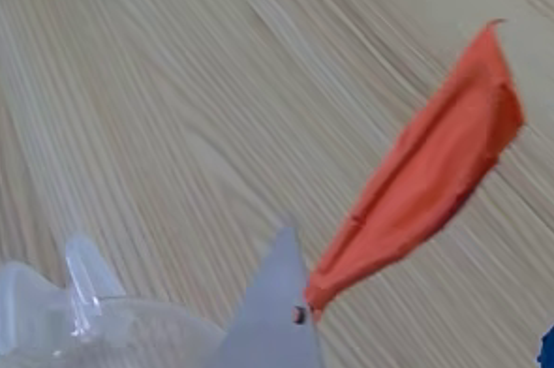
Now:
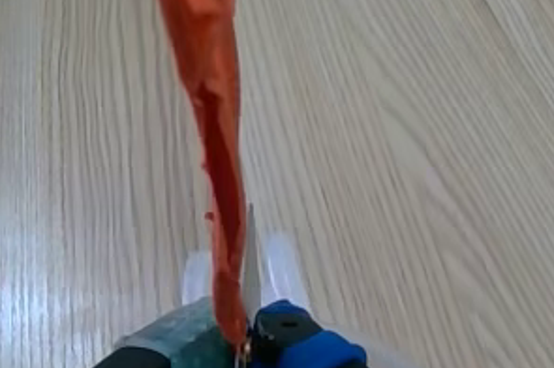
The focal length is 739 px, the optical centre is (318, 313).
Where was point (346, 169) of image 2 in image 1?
[158, 184]
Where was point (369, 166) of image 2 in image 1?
[177, 177]
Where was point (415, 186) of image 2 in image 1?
[220, 187]
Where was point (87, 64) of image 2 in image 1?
out of view
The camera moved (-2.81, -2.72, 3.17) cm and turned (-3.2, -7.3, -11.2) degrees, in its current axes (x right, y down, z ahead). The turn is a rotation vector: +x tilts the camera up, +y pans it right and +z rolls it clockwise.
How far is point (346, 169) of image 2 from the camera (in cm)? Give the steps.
Same point in image 1: (158, 184)
Lens distortion: small
Corrected for the turn = (158, 184) rotated by (3.2, 7.3, 11.2) degrees = (284, 124)
Shift in x = 284 - 346 = -62 px
Pixels from centre = 284 - 318 = -34 px
Depth = (focal length * move right - pixels from centre * move ahead) / shift = (739 * (-2.81) - (-34) * 3.17) / (-62) = (-2076.59 - (-107.78)) / (-62) = -1968.81 / (-62) = 31.8 cm
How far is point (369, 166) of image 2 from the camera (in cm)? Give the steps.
Same point in image 1: (177, 177)
Lens distortion: small
Corrected for the turn = (177, 177) rotated by (3.2, 7.3, 11.2) degrees = (304, 120)
Shift in x = 304 - 369 = -65 px
Pixels from centre = 304 - 318 = -14 px
Depth = (focal length * move right - pixels from centre * move ahead) / shift = (739 * (-2.81) - (-14) * 3.17) / (-65) = (-2076.59 - (-44.38)) / (-65) = -2032.21 / (-65) = 31.3 cm
